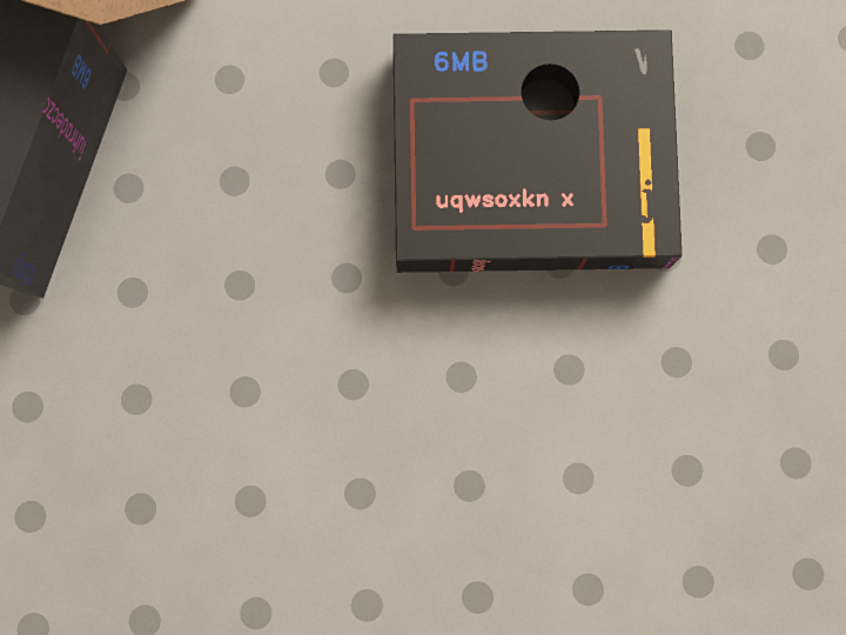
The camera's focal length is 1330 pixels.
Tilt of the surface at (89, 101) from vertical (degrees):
0
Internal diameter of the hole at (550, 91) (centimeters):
2
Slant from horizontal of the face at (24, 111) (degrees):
0
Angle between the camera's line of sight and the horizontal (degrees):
81
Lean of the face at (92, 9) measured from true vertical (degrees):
62
